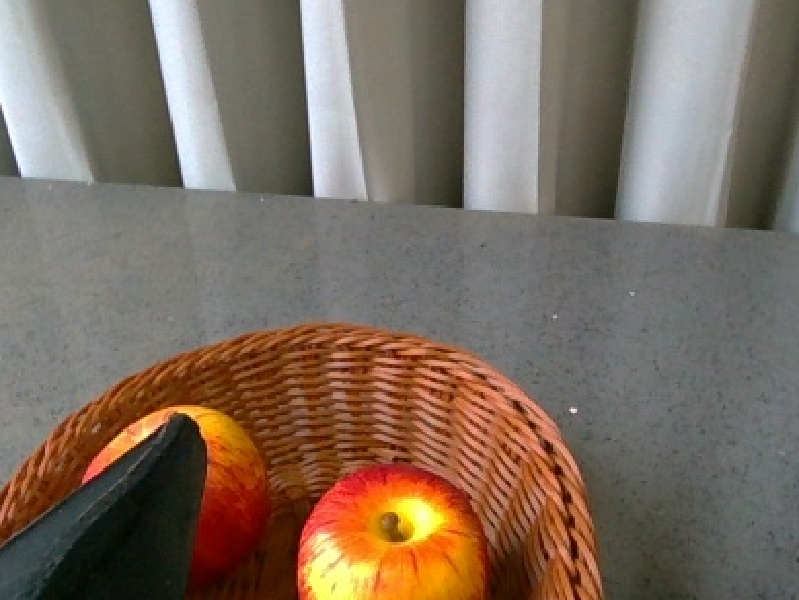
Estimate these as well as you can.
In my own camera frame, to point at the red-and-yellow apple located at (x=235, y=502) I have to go down.
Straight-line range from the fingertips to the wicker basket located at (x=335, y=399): 32.6cm.
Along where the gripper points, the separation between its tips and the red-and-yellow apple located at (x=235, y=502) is 15.7cm.
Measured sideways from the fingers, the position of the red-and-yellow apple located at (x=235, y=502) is 9.5cm left.
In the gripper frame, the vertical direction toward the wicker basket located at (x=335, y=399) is down.
